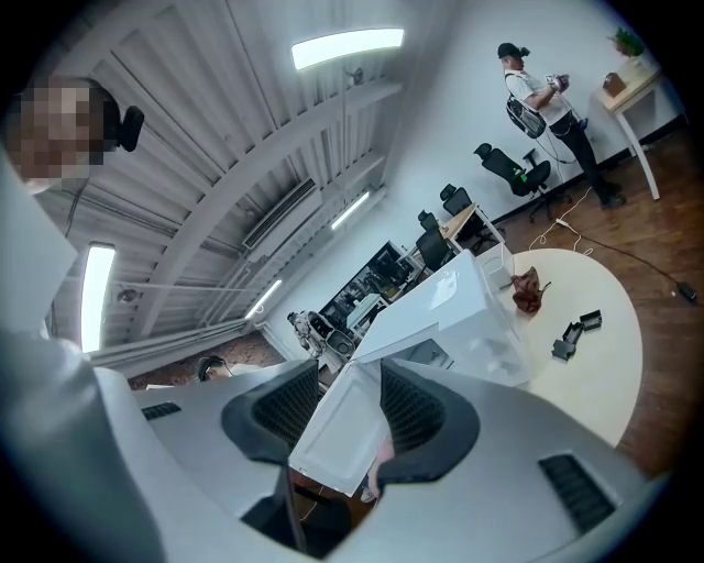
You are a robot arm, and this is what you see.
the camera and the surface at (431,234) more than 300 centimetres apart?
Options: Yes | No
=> No
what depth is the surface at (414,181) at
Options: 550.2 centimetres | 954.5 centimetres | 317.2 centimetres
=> 317.2 centimetres
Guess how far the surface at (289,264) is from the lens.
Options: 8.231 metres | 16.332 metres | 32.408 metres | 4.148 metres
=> 4.148 metres
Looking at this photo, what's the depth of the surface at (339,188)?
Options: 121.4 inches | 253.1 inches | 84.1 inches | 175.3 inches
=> 121.4 inches
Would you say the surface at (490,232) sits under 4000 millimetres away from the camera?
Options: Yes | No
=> Yes
